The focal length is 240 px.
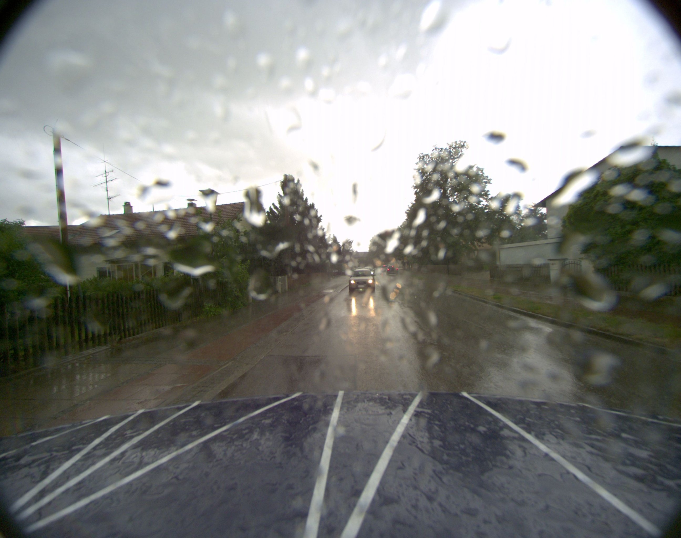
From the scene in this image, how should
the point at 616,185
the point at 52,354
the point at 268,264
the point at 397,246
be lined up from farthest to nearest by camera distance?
1. the point at 397,246
2. the point at 268,264
3. the point at 616,185
4. the point at 52,354

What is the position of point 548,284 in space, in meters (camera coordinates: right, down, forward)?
(9.86, 0.63, 11.40)

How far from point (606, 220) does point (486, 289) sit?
5.87 metres

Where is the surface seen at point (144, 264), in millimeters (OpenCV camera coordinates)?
(-13034, -479, 15805)

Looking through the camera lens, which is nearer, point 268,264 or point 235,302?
point 235,302

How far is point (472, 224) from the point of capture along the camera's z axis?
2639 centimetres

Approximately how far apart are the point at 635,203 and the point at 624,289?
2.86 meters

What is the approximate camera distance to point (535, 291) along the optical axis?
1210 cm

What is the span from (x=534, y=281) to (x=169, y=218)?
2518 centimetres

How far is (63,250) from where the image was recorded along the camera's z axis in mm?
6796

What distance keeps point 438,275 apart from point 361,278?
14.0m

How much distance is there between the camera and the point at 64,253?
6.82 metres

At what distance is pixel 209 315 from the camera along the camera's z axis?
768 cm

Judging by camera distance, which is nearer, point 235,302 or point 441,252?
point 235,302

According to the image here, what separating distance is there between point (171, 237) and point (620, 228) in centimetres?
2216

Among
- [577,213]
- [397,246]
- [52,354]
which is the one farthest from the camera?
[397,246]

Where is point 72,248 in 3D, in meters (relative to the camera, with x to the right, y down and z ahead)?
(-18.45, -1.62, 16.37)

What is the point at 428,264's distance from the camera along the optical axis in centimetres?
3629

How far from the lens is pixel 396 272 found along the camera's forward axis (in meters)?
35.5

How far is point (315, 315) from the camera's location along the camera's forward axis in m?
8.64

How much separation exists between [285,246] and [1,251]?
41.1ft

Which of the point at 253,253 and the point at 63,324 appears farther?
the point at 253,253

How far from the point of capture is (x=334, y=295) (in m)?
14.6
